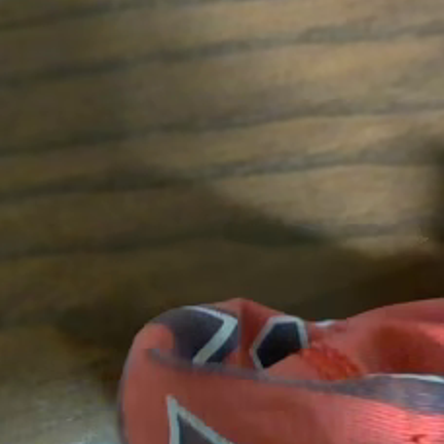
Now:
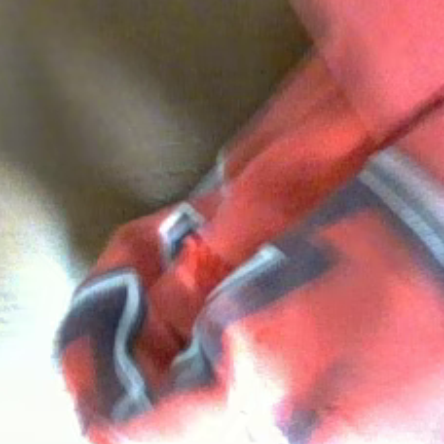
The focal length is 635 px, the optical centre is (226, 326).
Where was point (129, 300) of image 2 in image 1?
moved
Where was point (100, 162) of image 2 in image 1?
out of view
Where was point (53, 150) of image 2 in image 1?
out of view
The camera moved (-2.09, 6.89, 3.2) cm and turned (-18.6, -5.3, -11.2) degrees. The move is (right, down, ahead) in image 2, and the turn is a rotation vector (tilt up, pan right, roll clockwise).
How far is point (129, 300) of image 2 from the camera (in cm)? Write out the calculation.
Same point in image 1: it moved, so can't triangulate
Depth: about 11.3 cm
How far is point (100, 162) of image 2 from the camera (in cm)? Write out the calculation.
Same point in image 1: out of view, so can't triangulate
Depth: about 13.5 cm
